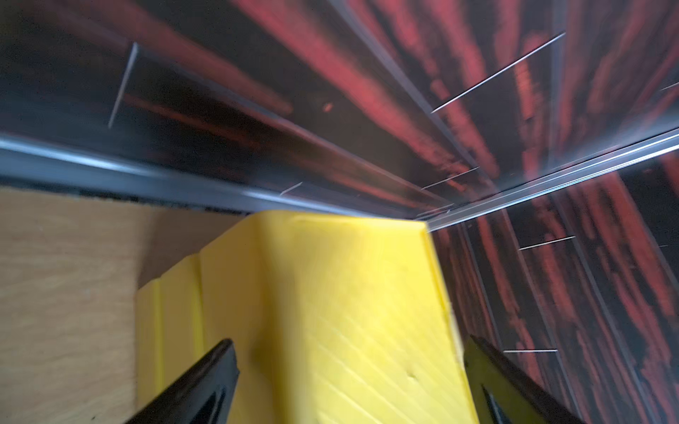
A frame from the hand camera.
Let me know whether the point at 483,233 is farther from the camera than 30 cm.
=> Yep.
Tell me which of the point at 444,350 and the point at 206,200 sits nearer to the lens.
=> point at 444,350
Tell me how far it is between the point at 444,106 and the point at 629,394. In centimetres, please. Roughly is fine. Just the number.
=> 69
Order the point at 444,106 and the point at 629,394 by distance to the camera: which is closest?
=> point at 444,106
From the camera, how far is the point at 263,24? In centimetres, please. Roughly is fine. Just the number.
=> 14
